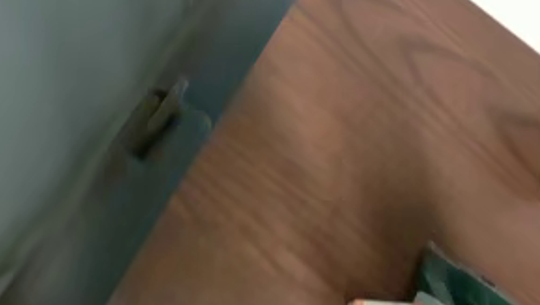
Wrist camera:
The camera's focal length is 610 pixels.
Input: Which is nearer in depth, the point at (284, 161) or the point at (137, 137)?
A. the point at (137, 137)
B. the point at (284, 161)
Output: A.
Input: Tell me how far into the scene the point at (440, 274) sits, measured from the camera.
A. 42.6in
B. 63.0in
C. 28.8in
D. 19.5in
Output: D.
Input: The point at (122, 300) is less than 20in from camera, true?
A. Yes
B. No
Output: A.
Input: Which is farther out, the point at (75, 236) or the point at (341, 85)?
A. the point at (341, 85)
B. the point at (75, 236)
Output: A.
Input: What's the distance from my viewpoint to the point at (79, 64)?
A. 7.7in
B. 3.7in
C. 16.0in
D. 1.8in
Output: C.
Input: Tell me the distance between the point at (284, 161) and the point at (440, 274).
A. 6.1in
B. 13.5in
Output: A.
